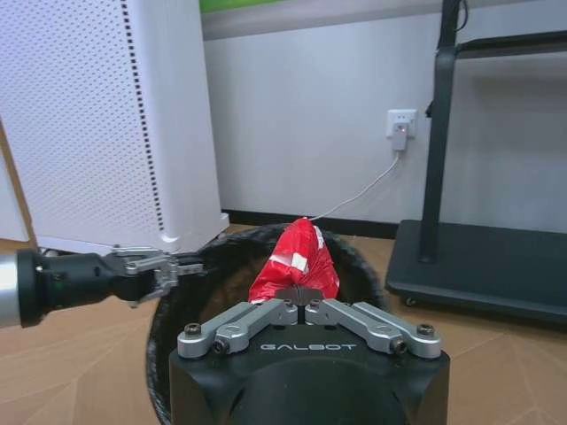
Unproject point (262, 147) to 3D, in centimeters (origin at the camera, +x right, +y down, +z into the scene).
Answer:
(-6.1, -25.3, 128.3)

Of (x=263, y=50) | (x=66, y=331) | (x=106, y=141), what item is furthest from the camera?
(x=263, y=50)

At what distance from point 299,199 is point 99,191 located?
0.669 meters

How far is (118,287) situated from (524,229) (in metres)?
1.175

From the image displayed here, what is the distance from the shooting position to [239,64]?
1208mm

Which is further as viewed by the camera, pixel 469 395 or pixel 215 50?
pixel 215 50

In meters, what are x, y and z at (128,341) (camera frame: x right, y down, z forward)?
(-0.338, 0.283, 0.776)

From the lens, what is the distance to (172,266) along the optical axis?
344 millimetres

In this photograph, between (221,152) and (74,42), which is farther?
(221,152)

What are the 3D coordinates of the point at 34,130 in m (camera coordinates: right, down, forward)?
(-0.701, -0.244, 0.983)

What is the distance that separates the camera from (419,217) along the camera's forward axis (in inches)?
45.71

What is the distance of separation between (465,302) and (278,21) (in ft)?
3.229

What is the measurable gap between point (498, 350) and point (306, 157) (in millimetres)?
802

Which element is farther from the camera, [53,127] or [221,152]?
[221,152]

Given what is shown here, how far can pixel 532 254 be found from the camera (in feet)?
2.917

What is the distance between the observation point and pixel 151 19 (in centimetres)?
80.4

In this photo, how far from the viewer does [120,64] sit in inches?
31.90

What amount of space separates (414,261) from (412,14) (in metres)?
0.702

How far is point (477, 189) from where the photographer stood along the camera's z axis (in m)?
1.076

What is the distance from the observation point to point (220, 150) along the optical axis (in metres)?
1.350

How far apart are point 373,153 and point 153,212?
71.3 centimetres

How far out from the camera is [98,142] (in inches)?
35.90

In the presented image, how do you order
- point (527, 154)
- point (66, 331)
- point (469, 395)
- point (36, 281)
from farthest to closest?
1. point (527, 154)
2. point (66, 331)
3. point (469, 395)
4. point (36, 281)
